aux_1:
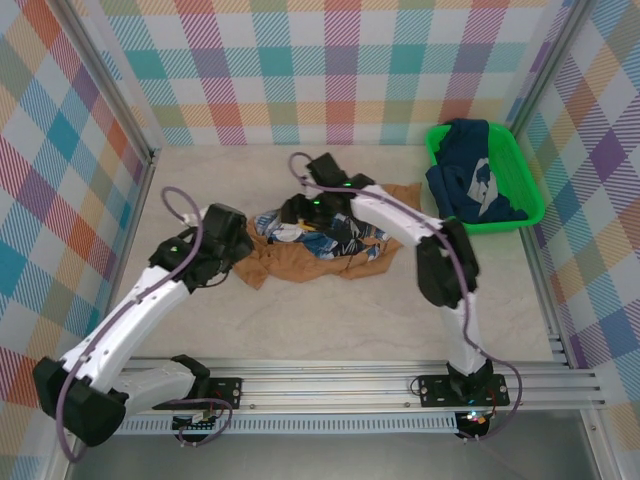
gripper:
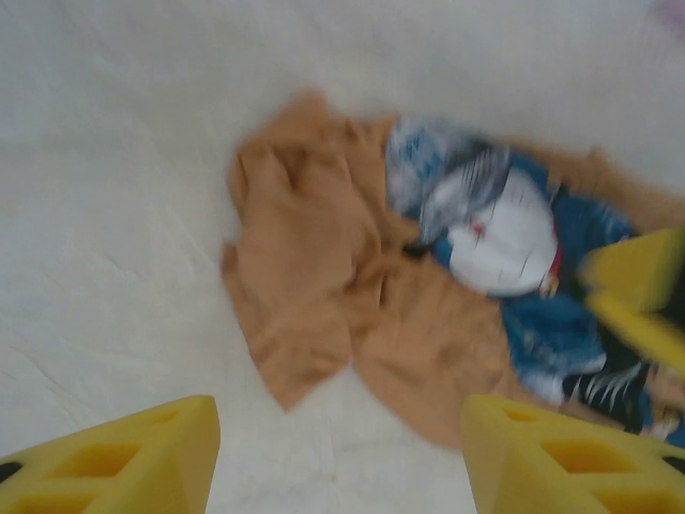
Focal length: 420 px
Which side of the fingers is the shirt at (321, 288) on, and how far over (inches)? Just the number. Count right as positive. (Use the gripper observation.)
-0.4
